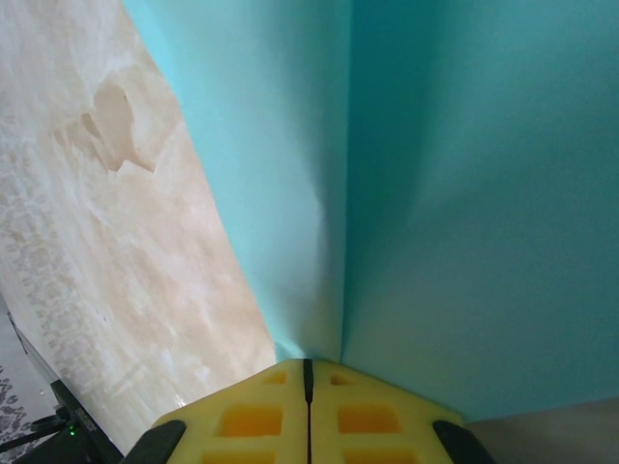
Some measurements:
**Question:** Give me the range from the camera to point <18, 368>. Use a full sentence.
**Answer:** The distance between the lens and point <18, 368> is 609 mm.

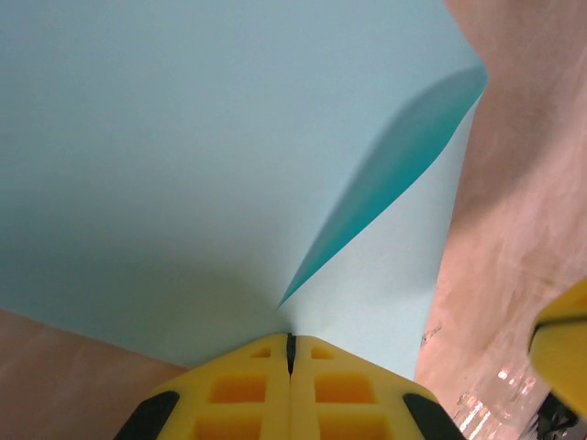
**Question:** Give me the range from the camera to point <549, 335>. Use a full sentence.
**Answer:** The distance between the lens and point <549, 335> is 91 mm.

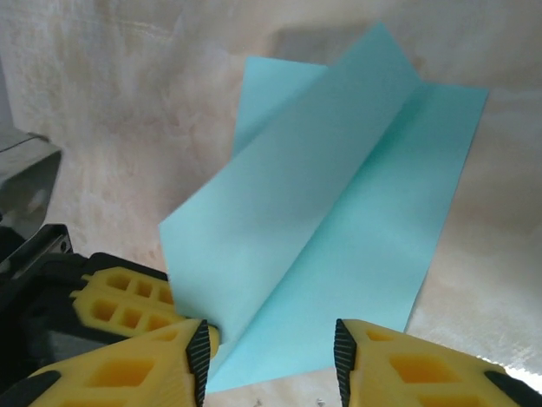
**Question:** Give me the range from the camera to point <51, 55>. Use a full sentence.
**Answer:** The distance between the lens and point <51, 55> is 394 mm.

